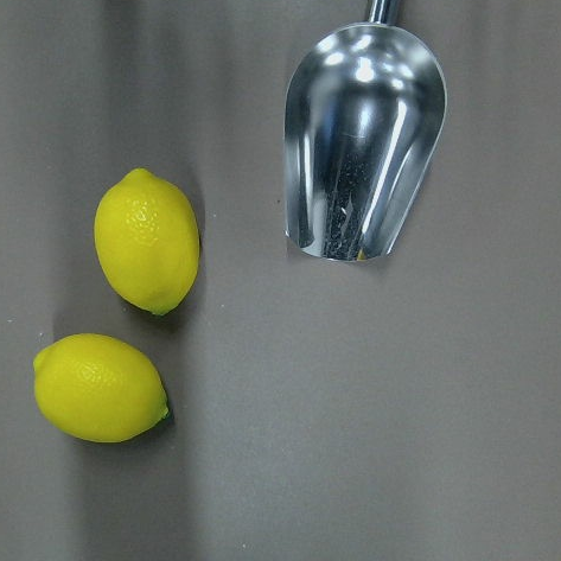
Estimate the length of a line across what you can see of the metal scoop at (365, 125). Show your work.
Physical size ≈ 14.6 cm
Endpoints: (365, 23), (365, 257)
Apparent size = 257 − 23 = 234 px
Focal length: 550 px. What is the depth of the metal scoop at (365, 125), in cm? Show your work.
Distance from the camera = focal length × physical size / apparent size = 550 × 14.6 / 234 = 34.3 cm
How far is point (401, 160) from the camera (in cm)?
34.9
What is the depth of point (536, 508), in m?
0.405
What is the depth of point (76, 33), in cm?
37.8
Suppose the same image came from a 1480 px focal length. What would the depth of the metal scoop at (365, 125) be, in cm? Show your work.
Distance from the camera = focal length × physical size / apparent size = 1480 × 14.6 / 234 = 92.3 cm
